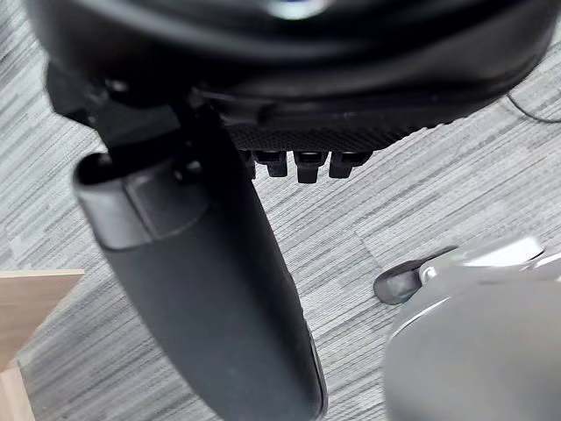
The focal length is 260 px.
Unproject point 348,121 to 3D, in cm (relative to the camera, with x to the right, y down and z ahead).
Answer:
(1.4, -2.1, 6.1)

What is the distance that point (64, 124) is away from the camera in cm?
85.5

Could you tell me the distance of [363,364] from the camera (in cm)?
55.7

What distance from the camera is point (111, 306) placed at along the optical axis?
74.6 centimetres

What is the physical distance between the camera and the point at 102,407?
72.9 cm

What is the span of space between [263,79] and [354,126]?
0.026 m

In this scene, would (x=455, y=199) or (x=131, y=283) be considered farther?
(x=455, y=199)

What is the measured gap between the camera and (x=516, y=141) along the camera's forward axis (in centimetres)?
51.7

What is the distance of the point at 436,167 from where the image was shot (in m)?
0.550

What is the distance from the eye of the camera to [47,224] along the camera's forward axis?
839 mm

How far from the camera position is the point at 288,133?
6.7cm

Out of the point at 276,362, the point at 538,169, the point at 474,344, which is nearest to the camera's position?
the point at 276,362

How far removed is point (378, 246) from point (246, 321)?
554 mm

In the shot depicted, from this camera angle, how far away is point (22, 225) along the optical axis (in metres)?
0.872

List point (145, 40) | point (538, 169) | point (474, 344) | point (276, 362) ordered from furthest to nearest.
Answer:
point (538, 169), point (474, 344), point (276, 362), point (145, 40)

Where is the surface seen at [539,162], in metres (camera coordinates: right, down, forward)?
(0.486, -0.095, 0.504)

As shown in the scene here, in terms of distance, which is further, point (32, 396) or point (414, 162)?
point (32, 396)

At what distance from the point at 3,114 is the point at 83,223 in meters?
0.600

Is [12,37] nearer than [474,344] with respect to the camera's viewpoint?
No

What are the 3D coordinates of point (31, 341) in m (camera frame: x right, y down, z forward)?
(-0.810, 0.412, 0.824)

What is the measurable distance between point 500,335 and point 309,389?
0.678ft

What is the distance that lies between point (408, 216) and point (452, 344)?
377 mm

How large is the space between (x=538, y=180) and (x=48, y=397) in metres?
1.386
